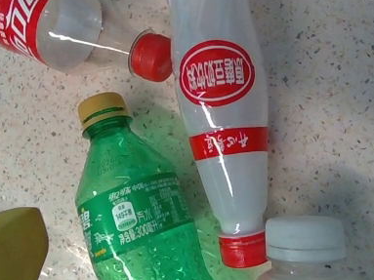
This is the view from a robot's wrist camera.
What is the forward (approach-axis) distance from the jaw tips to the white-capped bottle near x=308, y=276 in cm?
5.0 centimeters
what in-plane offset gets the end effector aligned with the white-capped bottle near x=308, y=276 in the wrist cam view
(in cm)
right 3.6 centimeters and down 8.5 centimeters
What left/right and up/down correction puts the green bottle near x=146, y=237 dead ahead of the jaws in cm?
left 4.2 centimeters and down 8.5 centimeters
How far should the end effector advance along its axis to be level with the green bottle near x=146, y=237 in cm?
7.3 centimeters
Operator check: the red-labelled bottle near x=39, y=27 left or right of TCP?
left
